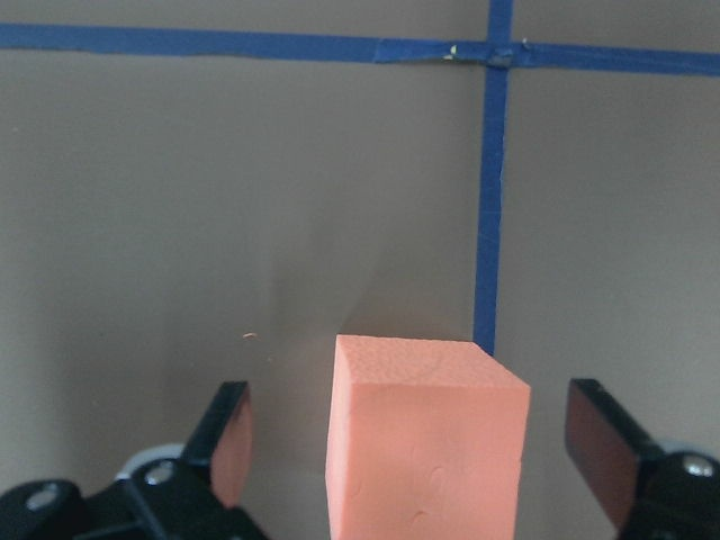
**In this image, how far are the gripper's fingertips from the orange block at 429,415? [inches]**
About 0.4 in straight-line.

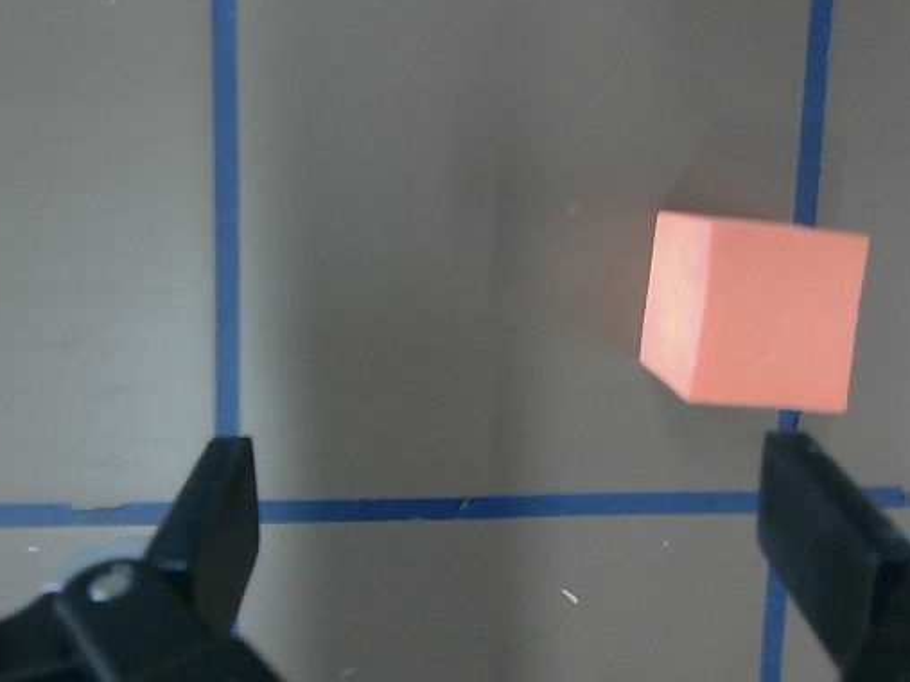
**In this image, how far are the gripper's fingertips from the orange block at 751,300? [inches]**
About 6.3 in straight-line.

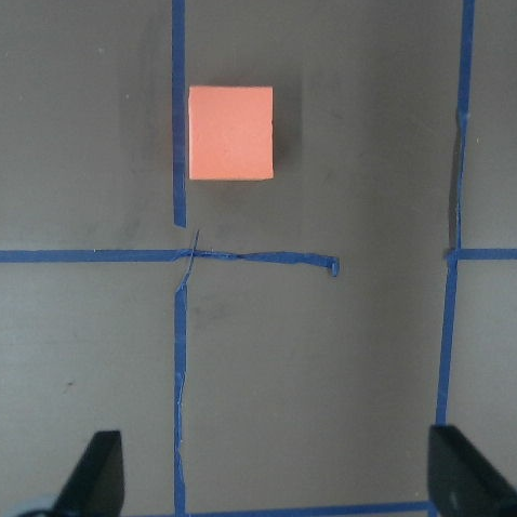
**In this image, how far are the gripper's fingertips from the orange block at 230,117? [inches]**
About 9.4 in straight-line.

